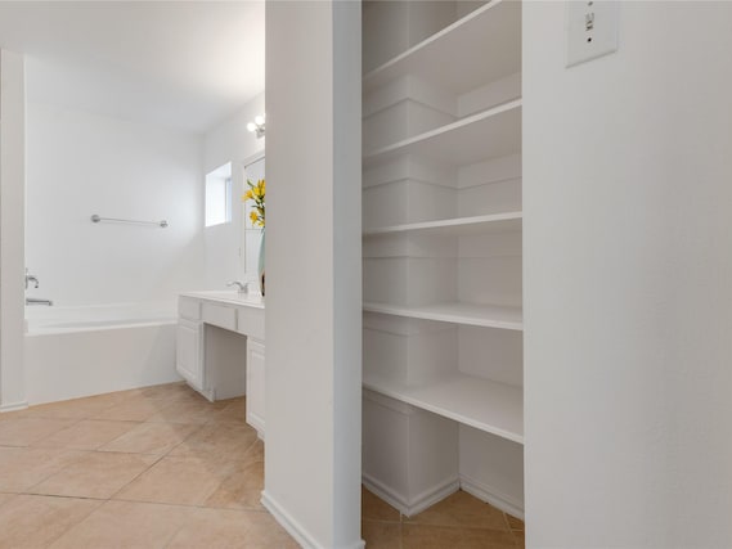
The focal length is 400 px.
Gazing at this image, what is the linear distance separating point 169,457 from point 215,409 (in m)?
0.66

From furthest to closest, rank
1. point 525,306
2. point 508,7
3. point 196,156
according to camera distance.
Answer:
point 196,156
point 508,7
point 525,306

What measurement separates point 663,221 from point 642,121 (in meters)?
0.18

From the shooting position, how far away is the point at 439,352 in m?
1.63

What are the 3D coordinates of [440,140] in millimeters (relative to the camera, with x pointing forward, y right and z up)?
(1336, 247, 446)

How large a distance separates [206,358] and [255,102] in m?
2.09

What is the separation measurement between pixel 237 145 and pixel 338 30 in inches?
103

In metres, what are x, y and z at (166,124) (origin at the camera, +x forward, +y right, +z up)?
(3.88, -1.96, 1.48)

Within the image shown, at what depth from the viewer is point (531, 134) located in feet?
2.88

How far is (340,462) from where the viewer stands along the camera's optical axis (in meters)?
1.25

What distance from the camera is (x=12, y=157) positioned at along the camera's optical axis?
8.49 ft

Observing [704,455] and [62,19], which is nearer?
[704,455]

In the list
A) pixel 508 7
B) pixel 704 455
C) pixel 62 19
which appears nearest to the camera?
pixel 704 455

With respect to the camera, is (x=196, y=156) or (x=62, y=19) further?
(x=196, y=156)

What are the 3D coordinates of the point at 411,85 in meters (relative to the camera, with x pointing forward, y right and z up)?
(1.48, 0.16, 0.70)

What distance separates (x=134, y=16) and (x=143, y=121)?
177 cm

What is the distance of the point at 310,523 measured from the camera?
4.35 feet

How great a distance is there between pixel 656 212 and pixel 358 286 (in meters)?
0.82

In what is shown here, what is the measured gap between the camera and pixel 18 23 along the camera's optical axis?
7.59ft

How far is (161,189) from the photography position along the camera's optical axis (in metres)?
3.99

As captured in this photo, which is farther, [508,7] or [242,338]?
[242,338]

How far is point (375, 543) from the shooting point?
1.36 meters

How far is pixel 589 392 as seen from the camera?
79cm
